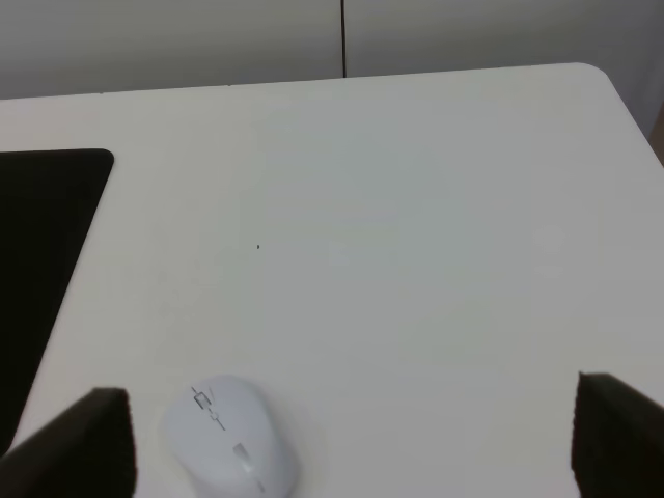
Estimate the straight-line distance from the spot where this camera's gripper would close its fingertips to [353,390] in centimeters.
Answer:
30.2

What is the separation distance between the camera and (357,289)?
18.38 inches

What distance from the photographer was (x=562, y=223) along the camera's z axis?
505mm

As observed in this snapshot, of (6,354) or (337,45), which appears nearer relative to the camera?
(6,354)

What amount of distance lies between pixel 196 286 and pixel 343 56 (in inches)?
13.98

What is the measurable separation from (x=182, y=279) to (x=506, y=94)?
35.7 centimetres

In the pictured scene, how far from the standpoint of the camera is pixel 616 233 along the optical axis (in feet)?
1.629

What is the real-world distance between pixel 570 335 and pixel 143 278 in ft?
1.019

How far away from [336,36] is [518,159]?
257mm

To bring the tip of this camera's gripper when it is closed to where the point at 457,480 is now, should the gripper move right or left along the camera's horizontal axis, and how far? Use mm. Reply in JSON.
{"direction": "right", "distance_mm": 70}

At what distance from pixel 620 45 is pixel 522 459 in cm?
52.5

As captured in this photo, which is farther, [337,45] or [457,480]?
[337,45]

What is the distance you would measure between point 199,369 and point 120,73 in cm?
42.3

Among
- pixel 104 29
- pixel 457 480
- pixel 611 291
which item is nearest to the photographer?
pixel 457 480

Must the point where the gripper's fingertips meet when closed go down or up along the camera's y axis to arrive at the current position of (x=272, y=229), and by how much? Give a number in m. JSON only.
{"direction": "up", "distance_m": 0.046}

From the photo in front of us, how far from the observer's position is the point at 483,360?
1.398 feet

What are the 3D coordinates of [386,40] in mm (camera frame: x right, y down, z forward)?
(57, -228, 693)

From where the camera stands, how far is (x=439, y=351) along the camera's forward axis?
0.432 meters

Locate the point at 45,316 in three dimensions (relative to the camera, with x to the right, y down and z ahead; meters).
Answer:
(-0.208, 0.048, 0.458)

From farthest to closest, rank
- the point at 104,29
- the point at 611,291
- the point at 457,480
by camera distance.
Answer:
the point at 104,29 > the point at 611,291 > the point at 457,480

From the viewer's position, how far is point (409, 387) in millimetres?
415

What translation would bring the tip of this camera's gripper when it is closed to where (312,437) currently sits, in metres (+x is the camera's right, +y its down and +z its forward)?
(-0.016, 0.087, 0.276)

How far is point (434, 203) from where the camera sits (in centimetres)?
52.3

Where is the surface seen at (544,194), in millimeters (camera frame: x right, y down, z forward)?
(174, -46, 526)

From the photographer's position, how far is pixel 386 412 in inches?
15.91

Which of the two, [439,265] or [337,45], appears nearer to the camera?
[439,265]

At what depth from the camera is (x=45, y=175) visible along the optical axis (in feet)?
1.822
